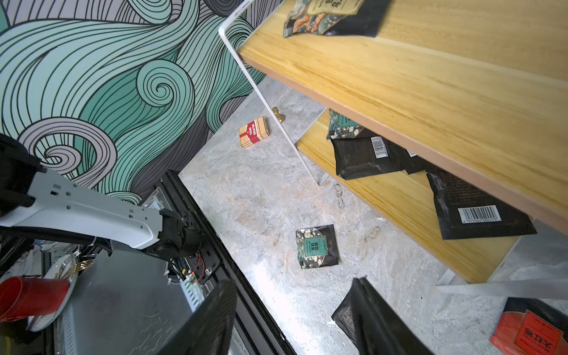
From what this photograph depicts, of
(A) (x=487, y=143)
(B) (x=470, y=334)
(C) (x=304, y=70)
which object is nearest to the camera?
(A) (x=487, y=143)

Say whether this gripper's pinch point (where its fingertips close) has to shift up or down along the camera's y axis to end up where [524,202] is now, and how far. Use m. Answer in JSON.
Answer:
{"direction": "up", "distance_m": 0.040}

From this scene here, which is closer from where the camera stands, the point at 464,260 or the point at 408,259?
the point at 464,260

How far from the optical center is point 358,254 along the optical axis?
393 mm

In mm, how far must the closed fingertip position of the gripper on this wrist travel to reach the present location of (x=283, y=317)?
370

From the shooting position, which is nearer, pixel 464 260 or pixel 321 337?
pixel 464 260

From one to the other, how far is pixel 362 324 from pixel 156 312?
604 mm

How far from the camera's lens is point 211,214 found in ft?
1.832

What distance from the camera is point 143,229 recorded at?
1.200ft

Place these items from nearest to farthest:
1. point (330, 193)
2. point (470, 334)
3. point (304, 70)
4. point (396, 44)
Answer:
point (396, 44) < point (304, 70) < point (470, 334) < point (330, 193)

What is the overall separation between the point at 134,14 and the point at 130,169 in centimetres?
38.6

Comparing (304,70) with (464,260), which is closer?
(304,70)

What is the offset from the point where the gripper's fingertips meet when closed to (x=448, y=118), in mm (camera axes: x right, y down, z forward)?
(84, -78, 11)

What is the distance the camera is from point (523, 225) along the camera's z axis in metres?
0.204

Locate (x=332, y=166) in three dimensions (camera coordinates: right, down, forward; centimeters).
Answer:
(6.8, -1.2, 30.8)

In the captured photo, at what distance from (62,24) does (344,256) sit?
0.704 meters

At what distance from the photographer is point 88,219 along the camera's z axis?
29.8cm

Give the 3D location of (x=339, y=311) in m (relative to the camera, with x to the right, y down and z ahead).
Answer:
(0.093, 0.235, 0.368)

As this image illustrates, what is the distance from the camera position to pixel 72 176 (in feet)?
1.724

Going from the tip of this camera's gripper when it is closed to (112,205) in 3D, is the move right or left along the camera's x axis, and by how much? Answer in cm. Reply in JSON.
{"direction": "left", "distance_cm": 29.5}

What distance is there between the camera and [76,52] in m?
0.421

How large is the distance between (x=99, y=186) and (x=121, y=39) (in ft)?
1.245

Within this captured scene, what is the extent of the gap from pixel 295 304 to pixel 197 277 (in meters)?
0.253

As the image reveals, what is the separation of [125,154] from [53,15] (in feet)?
0.993

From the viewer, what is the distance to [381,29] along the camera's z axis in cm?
14.5

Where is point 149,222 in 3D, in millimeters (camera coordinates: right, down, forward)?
(-267, 85, 380)

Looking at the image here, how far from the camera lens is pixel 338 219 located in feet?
1.415
